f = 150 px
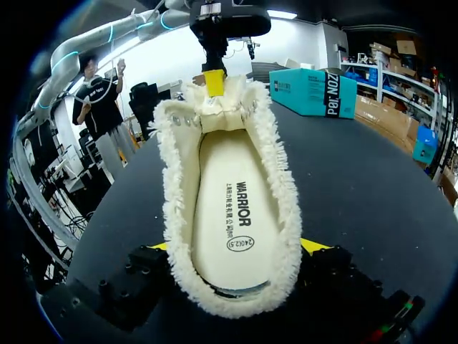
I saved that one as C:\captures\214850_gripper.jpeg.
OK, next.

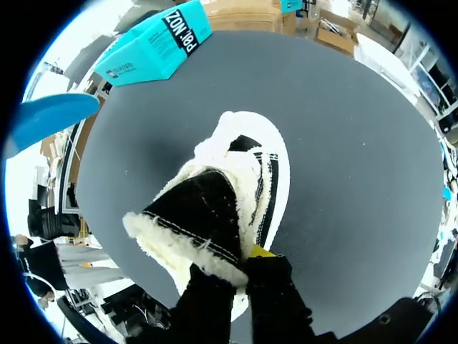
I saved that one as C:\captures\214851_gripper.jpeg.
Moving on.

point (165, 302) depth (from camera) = 20.3 cm
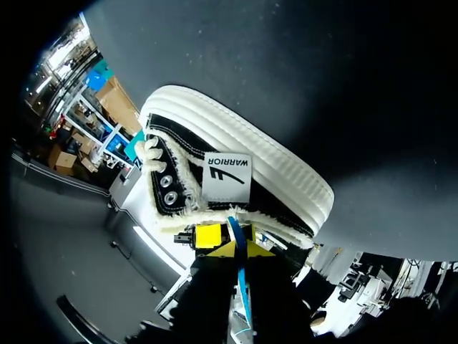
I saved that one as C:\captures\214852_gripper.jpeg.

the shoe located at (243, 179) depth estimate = 10.9 cm
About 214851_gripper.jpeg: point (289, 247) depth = 18.3 cm
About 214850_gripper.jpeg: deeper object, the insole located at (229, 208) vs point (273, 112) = point (273, 112)
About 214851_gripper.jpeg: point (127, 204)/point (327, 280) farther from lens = point (127, 204)
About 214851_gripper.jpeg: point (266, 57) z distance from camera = 22.8 cm
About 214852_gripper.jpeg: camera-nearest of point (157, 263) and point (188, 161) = point (188, 161)
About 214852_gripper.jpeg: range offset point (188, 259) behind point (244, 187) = 275.9 cm
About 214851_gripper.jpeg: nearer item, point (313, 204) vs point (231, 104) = point (313, 204)
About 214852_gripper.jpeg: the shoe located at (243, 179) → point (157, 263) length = 359.1 cm
